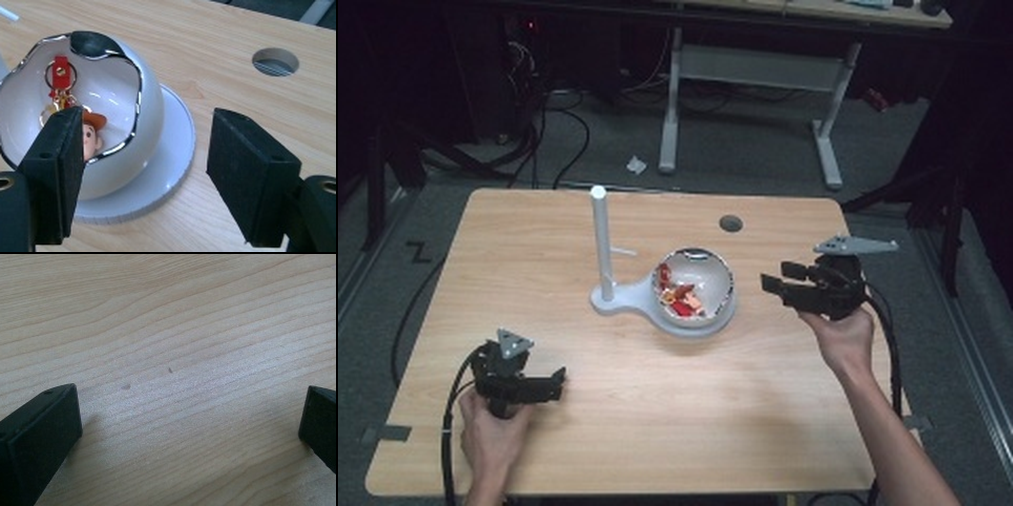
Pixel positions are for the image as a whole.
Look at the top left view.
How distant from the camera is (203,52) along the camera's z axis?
0.38 meters

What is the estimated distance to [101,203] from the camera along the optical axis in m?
0.25

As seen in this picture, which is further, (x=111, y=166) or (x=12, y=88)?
(x=12, y=88)

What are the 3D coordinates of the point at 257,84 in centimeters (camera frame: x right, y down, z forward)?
(9.4, -4.5, 34.8)

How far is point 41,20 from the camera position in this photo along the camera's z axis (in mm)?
444

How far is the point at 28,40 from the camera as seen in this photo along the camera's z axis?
1.364ft

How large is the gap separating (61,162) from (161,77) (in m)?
0.30

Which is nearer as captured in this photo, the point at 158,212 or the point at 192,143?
the point at 158,212

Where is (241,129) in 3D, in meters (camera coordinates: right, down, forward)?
(0.021, 0.001, 0.092)

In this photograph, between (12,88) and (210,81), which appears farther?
(210,81)

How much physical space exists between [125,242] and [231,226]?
3.36 inches

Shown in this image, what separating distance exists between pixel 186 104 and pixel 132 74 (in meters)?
0.11

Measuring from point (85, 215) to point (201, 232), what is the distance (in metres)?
0.09

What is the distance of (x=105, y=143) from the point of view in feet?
0.87

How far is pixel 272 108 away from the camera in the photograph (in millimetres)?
328

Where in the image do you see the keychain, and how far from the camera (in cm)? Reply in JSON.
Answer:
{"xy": [63, 82], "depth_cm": 27.8}

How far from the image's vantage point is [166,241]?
0.810 ft

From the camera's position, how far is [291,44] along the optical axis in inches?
15.19
